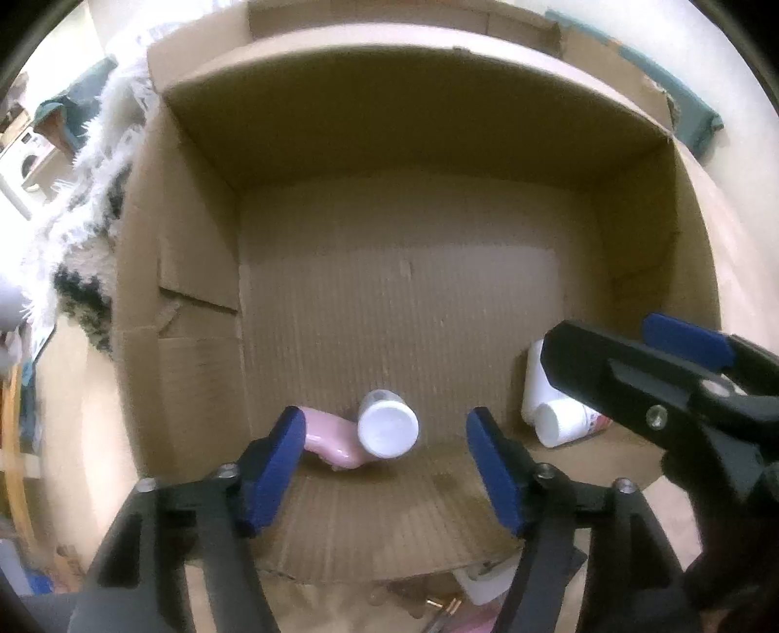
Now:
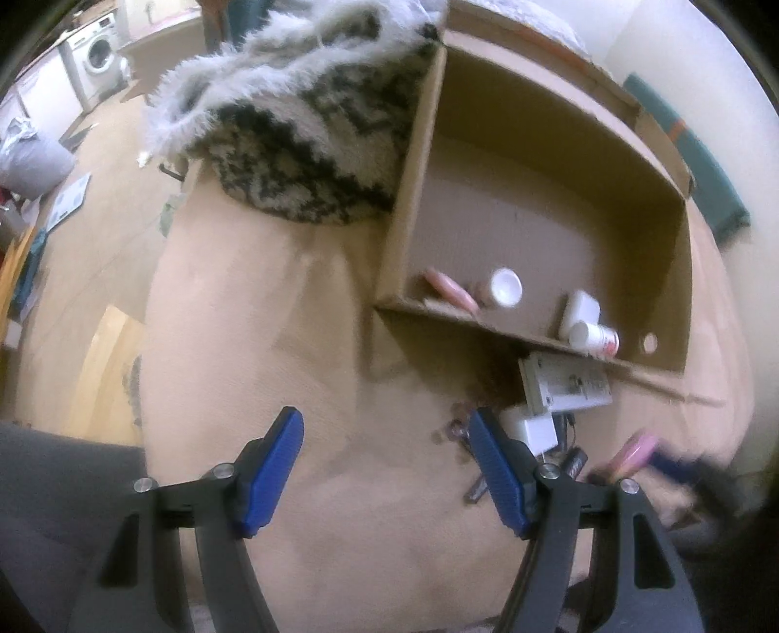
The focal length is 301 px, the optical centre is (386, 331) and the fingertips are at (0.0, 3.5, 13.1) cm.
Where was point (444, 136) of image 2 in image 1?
[272, 184]
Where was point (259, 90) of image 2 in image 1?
[68, 248]
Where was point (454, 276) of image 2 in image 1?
[332, 403]
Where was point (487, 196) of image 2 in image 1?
[355, 252]
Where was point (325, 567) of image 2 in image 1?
out of view
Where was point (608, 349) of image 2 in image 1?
[599, 426]
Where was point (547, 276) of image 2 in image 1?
[488, 333]
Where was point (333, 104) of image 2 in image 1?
[115, 234]
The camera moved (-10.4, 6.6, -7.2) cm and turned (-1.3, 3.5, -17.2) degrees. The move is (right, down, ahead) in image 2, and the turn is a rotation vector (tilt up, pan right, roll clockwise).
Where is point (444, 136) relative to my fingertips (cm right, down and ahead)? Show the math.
In image 1: (272, 184)
Lens distortion: too large to triangulate
Depth by eye ≈ 23.2 cm
Right of the camera ≈ 5.4 cm
Down from the camera ≈ -18.0 cm
From the fingertips = (right, down, depth) - fingertips = (5.4, -18.0, 23.2) - (0.0, 3.5, 13.1) = (5.4, -21.5, 10.1) cm
If I closed now, would that point be between the fingertips? no
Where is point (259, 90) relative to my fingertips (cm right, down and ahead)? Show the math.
In image 1: (68, 248)
Lens distortion: too large to triangulate
Depth by eye ≈ 16.9 cm
Right of the camera ≈ -10.3 cm
Down from the camera ≈ -19.5 cm
From the fingertips = (right, down, depth) - fingertips = (-10.3, -19.5, 16.9) - (0.0, 3.5, 13.1) = (-10.3, -23.0, 3.8) cm
If I closed now, would that point be between the fingertips? no
